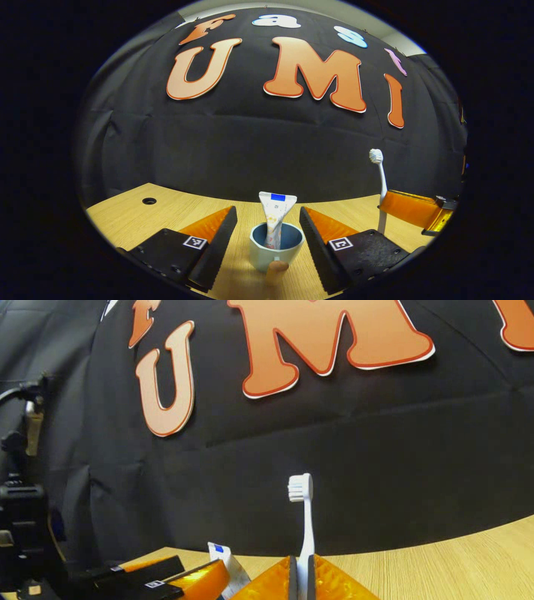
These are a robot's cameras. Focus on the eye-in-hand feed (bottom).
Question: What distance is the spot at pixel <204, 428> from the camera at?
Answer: 21.3 inches.

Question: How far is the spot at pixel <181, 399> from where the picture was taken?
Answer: 22.3 inches.

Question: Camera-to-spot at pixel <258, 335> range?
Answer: 16.4 inches.

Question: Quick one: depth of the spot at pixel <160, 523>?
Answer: 28.3 inches.

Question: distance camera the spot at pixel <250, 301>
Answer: 16.2 inches.

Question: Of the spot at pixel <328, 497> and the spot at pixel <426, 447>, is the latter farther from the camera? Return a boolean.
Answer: False

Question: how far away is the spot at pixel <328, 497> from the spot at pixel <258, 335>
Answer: 14.7 inches.

